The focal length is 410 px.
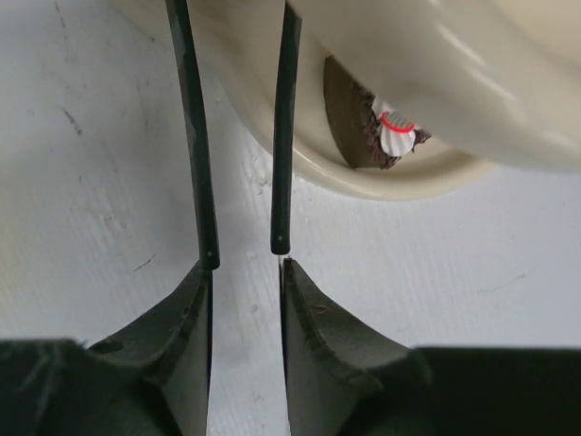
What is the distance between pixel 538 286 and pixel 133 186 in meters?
0.223

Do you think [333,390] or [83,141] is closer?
[333,390]

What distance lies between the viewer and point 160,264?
184mm

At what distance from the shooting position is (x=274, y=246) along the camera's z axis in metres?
0.180

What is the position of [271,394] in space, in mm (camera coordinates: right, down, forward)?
(-10, 92, 212)

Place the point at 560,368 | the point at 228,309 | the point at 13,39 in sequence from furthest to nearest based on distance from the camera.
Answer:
the point at 228,309 > the point at 13,39 > the point at 560,368

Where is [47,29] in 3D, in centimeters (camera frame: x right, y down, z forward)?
(-9.7, -7.5, 15.4)

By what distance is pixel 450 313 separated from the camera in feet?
0.749

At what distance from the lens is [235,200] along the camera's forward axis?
18.7 centimetres

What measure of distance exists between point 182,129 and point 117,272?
0.072 metres

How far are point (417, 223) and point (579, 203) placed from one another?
0.312ft

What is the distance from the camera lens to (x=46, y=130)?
16.0 centimetres

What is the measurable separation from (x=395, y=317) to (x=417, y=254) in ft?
0.115

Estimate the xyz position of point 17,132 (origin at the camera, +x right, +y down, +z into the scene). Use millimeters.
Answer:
(-113, -35, 158)

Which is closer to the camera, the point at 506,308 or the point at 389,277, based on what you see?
the point at 389,277

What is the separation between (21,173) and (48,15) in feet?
0.212

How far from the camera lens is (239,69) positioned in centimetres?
16.8

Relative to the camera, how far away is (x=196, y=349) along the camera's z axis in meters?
0.099

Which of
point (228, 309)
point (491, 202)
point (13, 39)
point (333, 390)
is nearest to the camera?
point (333, 390)

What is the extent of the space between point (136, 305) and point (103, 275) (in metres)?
0.021

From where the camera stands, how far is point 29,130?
0.159 meters

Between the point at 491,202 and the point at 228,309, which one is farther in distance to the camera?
the point at 491,202

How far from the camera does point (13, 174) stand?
160 mm
